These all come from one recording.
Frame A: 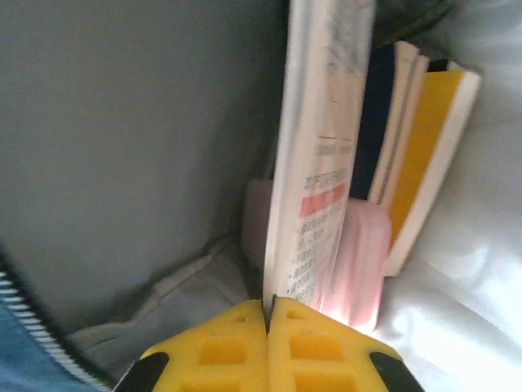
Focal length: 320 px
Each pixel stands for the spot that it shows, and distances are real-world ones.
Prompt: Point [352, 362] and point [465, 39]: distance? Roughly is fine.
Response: That's roughly 23 centimeters.

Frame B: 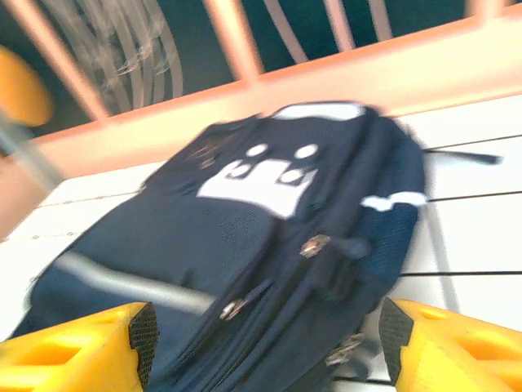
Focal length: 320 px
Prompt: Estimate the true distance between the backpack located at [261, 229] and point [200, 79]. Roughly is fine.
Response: About 43 centimeters apart.

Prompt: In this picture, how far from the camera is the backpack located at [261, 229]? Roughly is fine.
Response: I'd say 24 centimeters.

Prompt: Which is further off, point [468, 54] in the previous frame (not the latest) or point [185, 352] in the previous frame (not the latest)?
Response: Point [468, 54] in the previous frame (not the latest).

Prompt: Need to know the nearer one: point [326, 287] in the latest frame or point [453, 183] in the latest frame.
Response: That would be point [326, 287] in the latest frame.

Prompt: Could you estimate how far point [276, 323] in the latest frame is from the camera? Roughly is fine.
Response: Close to 20 centimeters.

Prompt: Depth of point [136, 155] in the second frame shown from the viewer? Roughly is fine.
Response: Roughly 73 centimeters.

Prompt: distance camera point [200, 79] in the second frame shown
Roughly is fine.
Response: Around 58 centimeters.

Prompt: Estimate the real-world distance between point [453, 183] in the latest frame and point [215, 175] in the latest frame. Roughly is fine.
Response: Roughly 28 centimeters.

